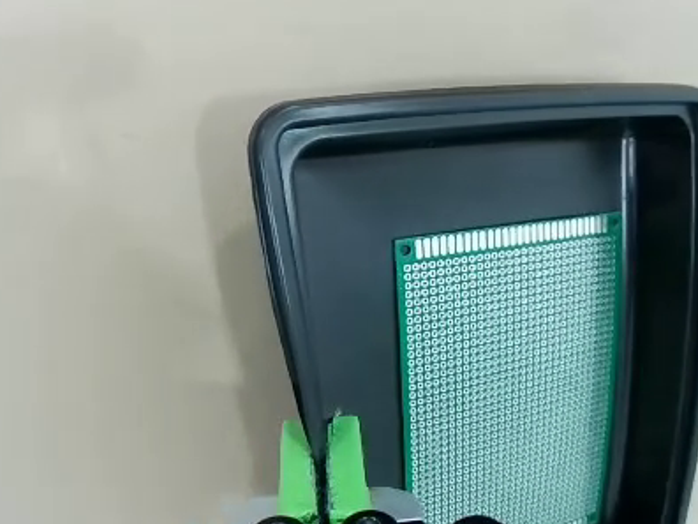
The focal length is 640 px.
the worktop at (7,189) depth from viewpoint ... 14.0 centimetres
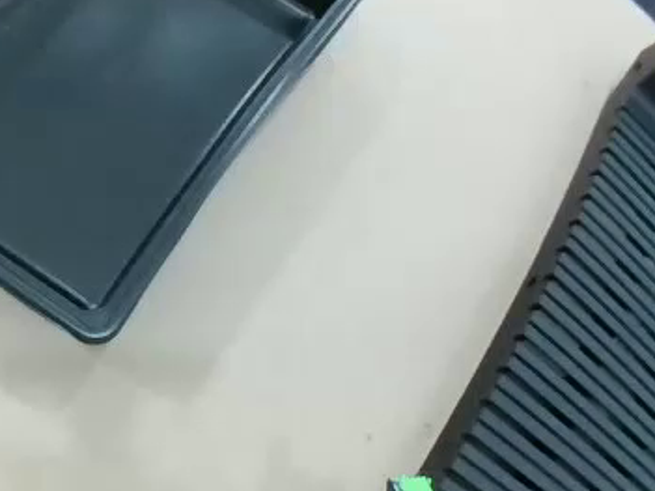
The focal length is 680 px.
the ribbed rack at (635,372) depth from viewpoint ... 29.1 centimetres
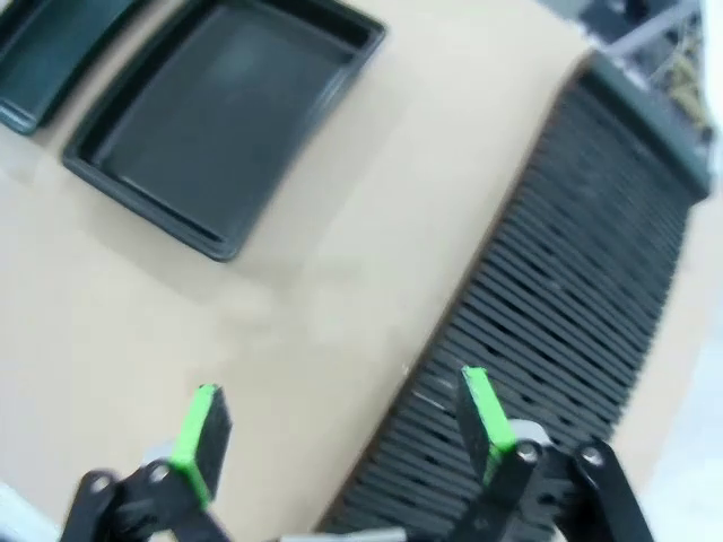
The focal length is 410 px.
pixel (60,419) depth from viewpoint ... 21.5 centimetres
